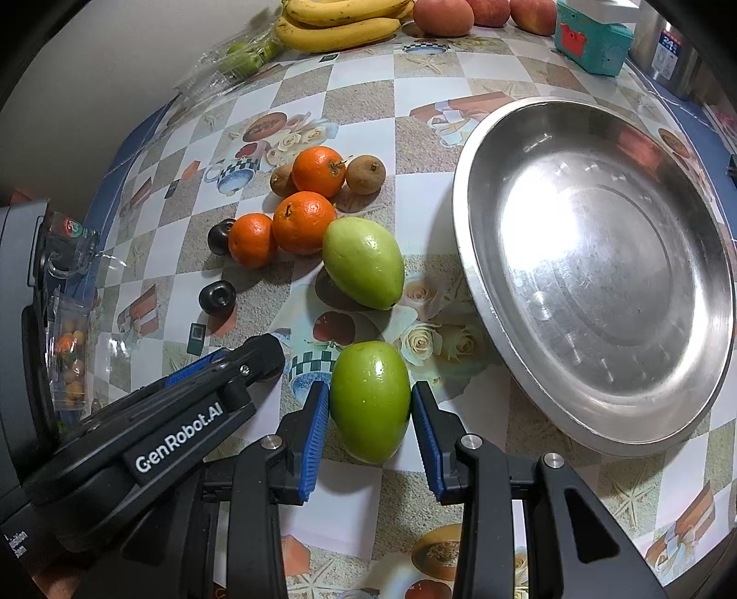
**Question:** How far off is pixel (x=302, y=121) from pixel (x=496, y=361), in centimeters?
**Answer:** 24.9

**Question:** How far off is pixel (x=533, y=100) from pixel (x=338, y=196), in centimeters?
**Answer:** 15.9

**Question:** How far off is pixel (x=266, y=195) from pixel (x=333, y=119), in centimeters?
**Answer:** 9.0

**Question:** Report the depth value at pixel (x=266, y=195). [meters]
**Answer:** 0.202

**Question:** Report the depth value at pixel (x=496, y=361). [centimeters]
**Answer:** 13.8

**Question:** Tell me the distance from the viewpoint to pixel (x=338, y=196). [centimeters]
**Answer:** 18.2

